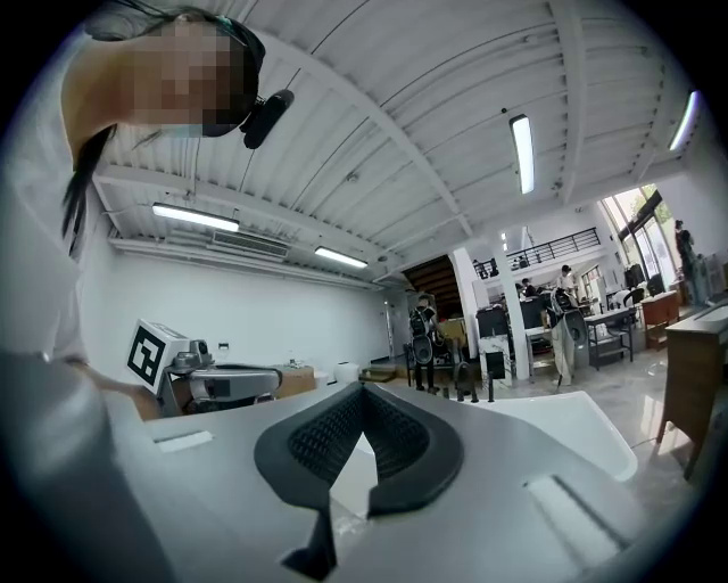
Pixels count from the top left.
* **closer to viewer the spot at pixel (470, 187) vs the spot at pixel (279, 179):** spot at pixel (279, 179)
* **the spot at pixel (375, 236) distance from lens (m):** 3.0
* **camera proximity the spot at pixel (432, 231) vs the spot at pixel (404, 371):** spot at pixel (432, 231)
* **the spot at pixel (499, 244) depth (m):** 2.5
* **camera depth of the spot at pixel (465, 271) (m):** 3.7
